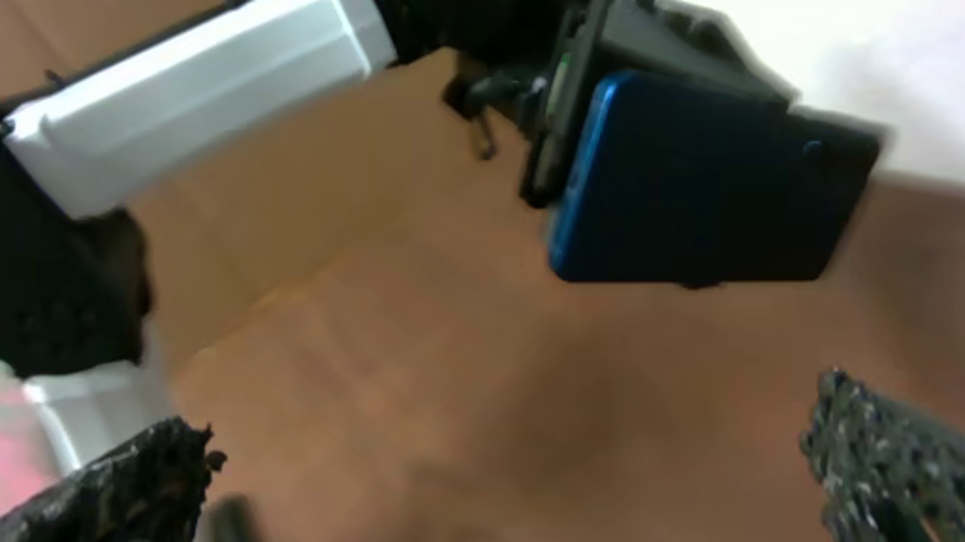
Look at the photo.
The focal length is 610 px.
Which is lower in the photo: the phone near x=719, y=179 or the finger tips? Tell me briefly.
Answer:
The finger tips are lower in the photo.
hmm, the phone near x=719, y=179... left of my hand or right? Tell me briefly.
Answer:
The phone near x=719, y=179 lies to the gripper's right.
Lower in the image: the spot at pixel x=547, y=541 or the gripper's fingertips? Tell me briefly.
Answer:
The spot at pixel x=547, y=541 is lower in the image.
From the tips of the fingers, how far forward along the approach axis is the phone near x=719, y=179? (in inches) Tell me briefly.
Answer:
To be level with the phone near x=719, y=179, the gripper must still advance 4.5 inches.
